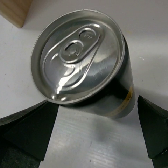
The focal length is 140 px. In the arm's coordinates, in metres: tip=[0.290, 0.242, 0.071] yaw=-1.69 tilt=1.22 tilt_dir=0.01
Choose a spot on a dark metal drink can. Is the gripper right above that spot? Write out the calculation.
Dark metal drink can: at (82, 59)
Where the gripper would land: (97, 100)
Offset right in the picture ≈ 0.024 m, ignoring height (the point only appears left of the landing spot because of the viewpoint)
Offset up in the picture ≈ 0.004 m
Picture right, in the arm's axes = (cos(yaw), sin(yaw)) = (cos(-1.69), sin(-1.69)) = (-0.119, -0.993)
Picture up, in the arm's axes = (-sin(yaw), cos(yaw)) = (0.993, -0.119)
Move = offset right * picture right + offset up * picture up = 0.024 * (-0.119, -0.993) + 0.004 * (0.993, -0.119) = (0.001, -0.024) m
Target = tip + move = (0.290, 0.242) + (0.001, -0.024) = (0.291, 0.218) m
Distance to move = sqrt(0.001^2 + (-0.024)^2) = 0.024 m
Lined up (within 0.02 m)? 0.024 >= 0.02, so no
